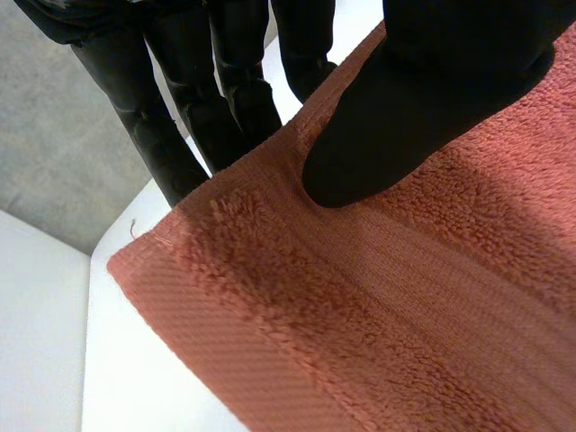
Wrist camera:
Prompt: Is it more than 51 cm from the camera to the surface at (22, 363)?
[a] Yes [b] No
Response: [b] No

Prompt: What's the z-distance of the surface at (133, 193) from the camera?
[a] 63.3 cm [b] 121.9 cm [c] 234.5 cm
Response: [a] 63.3 cm

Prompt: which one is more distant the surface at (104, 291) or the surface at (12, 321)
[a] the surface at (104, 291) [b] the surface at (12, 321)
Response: [a] the surface at (104, 291)

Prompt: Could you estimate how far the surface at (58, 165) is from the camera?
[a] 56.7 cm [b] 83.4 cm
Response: [a] 56.7 cm

